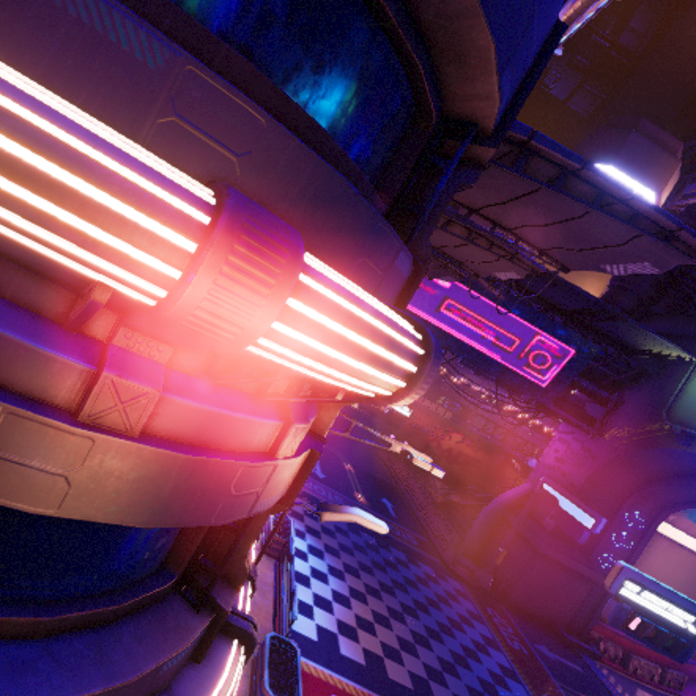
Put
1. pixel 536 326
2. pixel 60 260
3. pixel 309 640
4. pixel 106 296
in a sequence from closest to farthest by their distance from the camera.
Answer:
pixel 60 260 → pixel 106 296 → pixel 309 640 → pixel 536 326

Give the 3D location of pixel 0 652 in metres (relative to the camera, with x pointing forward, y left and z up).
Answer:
(3.84, 2.81, -2.46)

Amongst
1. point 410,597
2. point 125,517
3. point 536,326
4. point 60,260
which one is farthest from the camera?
point 536,326

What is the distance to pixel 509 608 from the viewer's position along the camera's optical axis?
29.7m

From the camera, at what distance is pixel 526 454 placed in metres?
55.9

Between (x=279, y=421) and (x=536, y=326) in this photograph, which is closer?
(x=279, y=421)

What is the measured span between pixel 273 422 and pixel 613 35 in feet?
294

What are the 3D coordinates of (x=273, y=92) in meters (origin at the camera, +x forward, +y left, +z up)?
(3.62, 0.56, 1.87)

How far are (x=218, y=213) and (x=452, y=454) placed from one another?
53689 mm

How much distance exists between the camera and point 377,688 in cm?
1602

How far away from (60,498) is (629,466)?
104 feet

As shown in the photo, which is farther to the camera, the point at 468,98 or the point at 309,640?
the point at 309,640

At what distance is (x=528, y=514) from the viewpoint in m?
33.0

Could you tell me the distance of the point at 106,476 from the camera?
3.36 meters

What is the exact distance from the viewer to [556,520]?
89.7 feet

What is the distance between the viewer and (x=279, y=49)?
3729mm

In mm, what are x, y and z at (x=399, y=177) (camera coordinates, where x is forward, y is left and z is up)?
(5422, -520, 1823)

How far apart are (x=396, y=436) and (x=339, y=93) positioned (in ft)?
163

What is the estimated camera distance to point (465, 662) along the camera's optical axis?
20.9m

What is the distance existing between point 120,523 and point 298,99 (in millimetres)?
3527

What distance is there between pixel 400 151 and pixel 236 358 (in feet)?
10.0

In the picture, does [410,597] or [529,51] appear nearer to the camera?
[529,51]

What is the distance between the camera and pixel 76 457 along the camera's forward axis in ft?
10.4
